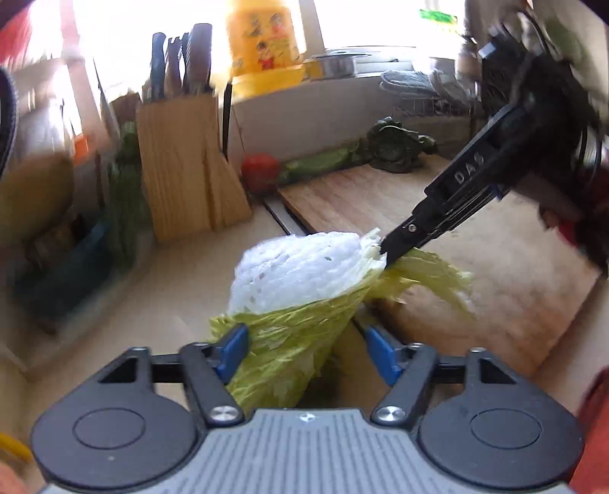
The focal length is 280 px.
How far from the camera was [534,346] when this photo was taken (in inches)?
6.41

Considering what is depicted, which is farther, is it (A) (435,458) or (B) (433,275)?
(B) (433,275)

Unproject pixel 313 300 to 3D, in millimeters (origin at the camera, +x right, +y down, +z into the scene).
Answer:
(3, 18, 149)

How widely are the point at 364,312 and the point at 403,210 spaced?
153 mm

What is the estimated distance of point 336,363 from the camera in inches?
8.38

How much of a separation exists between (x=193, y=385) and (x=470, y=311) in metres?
0.21

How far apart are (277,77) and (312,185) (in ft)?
0.68

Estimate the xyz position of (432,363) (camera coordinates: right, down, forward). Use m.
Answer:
(0.042, 0.032, 0.084)

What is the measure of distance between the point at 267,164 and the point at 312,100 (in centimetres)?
16.1

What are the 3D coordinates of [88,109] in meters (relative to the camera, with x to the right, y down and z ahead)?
(-0.412, -0.298, 0.359)

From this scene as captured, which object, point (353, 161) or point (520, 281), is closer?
point (520, 281)

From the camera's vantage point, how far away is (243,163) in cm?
42.4

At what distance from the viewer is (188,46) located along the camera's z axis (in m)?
0.25

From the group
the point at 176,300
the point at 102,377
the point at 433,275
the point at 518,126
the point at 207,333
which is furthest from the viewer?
the point at 176,300

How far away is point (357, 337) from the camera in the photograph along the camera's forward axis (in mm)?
226

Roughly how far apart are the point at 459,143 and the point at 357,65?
0.910 ft

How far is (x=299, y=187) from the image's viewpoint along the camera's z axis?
0.41 meters

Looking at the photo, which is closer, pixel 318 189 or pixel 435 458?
pixel 435 458

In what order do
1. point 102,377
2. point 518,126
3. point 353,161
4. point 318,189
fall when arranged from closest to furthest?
point 102,377 < point 518,126 < point 318,189 < point 353,161

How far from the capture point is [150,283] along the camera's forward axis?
0.33m

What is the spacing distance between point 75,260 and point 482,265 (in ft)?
1.45

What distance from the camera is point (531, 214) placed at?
28.3 cm

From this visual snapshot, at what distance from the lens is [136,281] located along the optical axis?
13.35 inches
